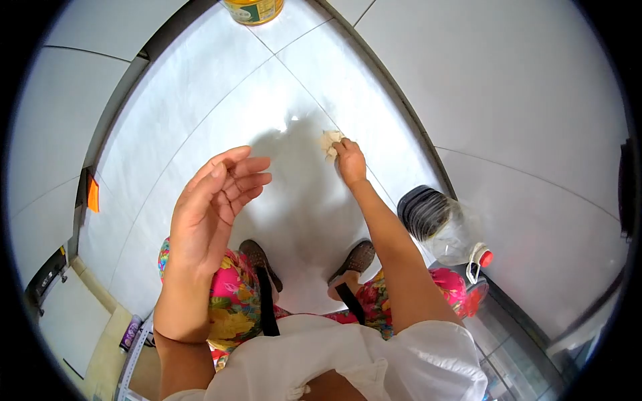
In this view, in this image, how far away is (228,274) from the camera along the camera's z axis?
1.026 ft

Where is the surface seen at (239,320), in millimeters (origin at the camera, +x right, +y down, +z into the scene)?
(-151, 242, 302)

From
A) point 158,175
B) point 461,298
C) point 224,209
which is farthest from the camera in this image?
point 158,175

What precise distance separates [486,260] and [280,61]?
0.763 m

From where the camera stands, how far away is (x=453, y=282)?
32.6cm

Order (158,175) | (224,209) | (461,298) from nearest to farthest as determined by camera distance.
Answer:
(224,209) < (461,298) < (158,175)

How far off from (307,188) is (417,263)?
38.8 cm

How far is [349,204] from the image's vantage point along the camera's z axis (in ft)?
2.129

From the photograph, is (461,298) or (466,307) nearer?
(461,298)

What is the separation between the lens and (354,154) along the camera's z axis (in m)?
0.511

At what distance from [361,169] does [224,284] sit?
15.92 inches

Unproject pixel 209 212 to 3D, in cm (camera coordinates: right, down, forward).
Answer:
(-12.1, 2.4, 19.8)

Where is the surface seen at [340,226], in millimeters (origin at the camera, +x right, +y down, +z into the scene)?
(62, 120, 661)

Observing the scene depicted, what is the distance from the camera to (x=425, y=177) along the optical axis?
675mm

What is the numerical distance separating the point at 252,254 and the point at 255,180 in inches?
18.70

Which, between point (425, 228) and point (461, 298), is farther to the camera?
point (425, 228)

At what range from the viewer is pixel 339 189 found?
629mm

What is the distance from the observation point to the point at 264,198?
24.21 inches

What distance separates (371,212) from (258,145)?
0.366m

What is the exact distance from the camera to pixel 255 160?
8.36 inches

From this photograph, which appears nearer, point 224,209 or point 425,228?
point 224,209

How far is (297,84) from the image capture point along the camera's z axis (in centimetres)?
52.0

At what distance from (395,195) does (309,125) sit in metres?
0.367
